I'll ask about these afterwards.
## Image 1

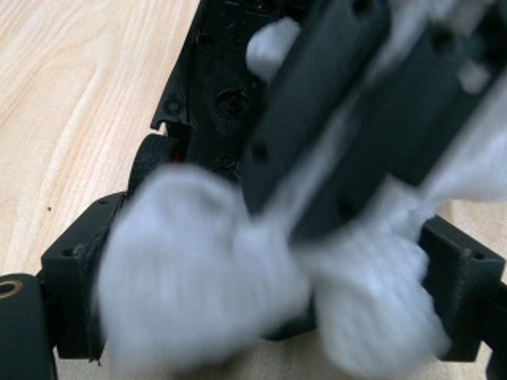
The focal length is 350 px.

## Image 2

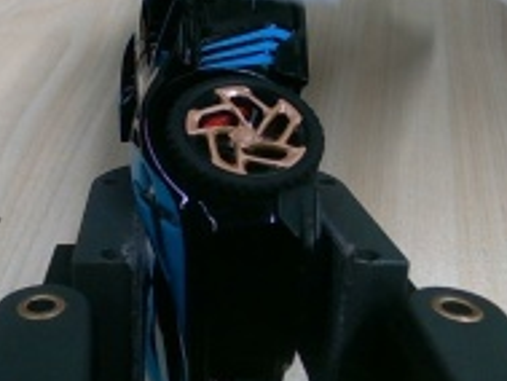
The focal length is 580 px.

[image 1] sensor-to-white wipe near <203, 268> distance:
63 millimeters
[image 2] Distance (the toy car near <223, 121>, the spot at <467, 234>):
107 millimeters
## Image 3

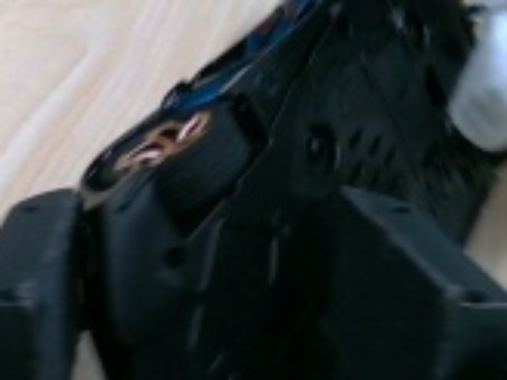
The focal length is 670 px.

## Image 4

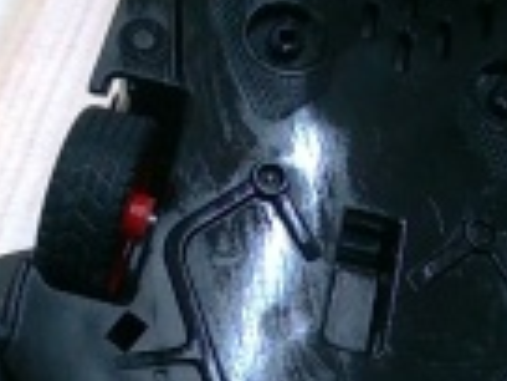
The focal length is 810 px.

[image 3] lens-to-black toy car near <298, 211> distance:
102 millimeters
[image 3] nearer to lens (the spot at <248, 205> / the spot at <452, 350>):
the spot at <452, 350>
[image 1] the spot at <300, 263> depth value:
66 millimeters
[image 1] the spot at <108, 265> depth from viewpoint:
66 millimeters
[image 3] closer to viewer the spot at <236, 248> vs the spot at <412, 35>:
the spot at <236, 248>
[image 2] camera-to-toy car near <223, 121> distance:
74 millimeters
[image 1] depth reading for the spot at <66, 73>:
153 millimeters
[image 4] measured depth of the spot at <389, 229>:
77 millimeters
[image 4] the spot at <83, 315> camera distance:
75 millimeters
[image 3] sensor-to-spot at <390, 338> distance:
82 millimeters
